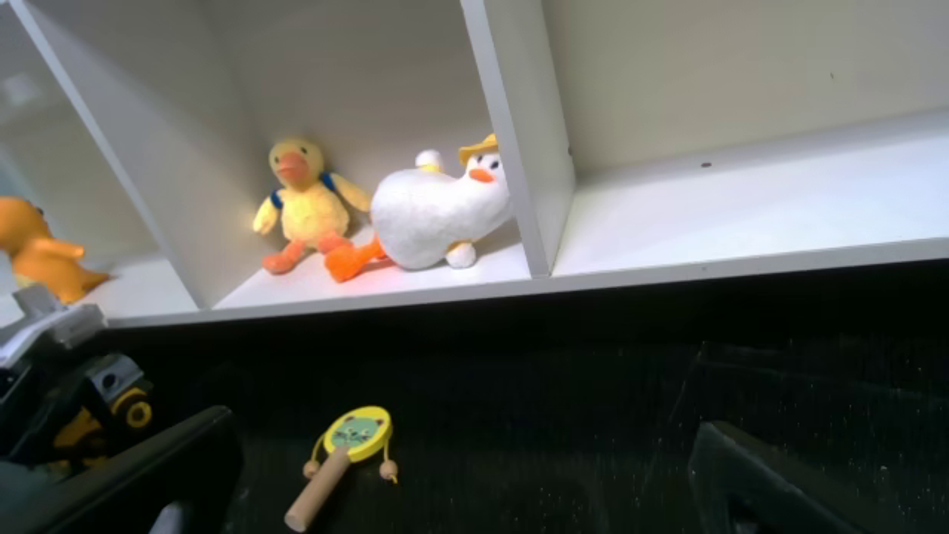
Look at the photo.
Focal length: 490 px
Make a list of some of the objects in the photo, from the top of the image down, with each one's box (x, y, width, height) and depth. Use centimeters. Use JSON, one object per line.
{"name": "white shelf", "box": [553, 114, 396, 171], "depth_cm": 29.9}
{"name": "white duck plush toy", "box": [325, 135, 187, 147], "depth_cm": 35.3}
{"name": "yellow duck plush toy", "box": [254, 138, 117, 136], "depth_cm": 46.8}
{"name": "white shelf", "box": [214, 224, 317, 92], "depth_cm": 41.4}
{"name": "white shelf", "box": [80, 255, 119, 68], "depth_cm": 54.9}
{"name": "yellow rattle drum", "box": [285, 406, 112, 127], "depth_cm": 34.3}

